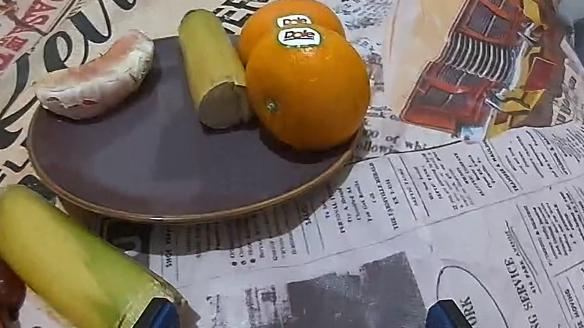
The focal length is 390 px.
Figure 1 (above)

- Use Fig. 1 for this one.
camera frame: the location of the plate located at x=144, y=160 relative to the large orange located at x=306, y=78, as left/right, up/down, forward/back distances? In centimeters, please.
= left by 8.5, down by 2.9, forward by 3.5
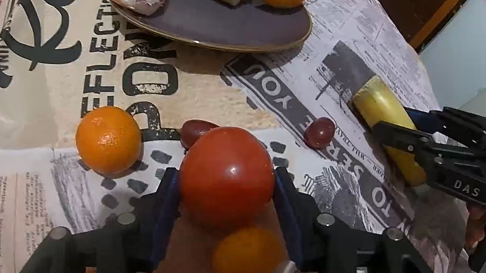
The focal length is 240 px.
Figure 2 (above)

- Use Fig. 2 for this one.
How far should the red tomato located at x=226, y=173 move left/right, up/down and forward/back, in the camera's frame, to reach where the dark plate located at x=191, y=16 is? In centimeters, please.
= left by 3.0, up by 10.6, forward by 9.4
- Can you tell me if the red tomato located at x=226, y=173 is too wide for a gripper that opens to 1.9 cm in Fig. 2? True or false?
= True.
